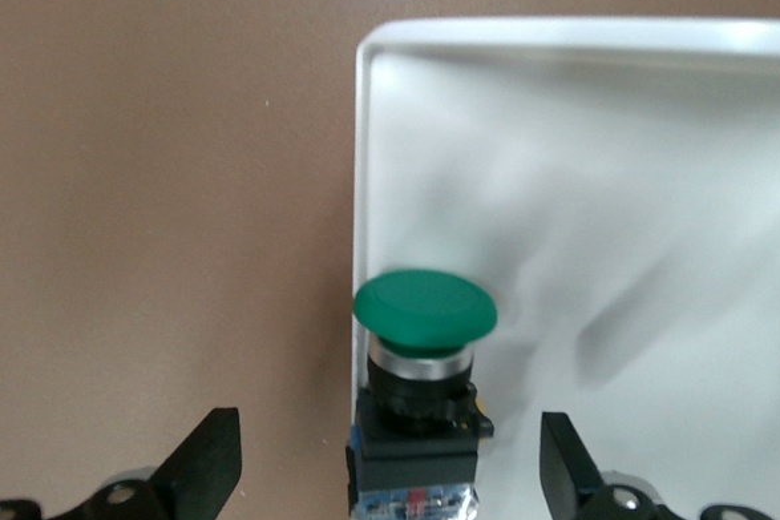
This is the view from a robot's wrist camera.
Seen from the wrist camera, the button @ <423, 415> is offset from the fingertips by 0.009 m right.
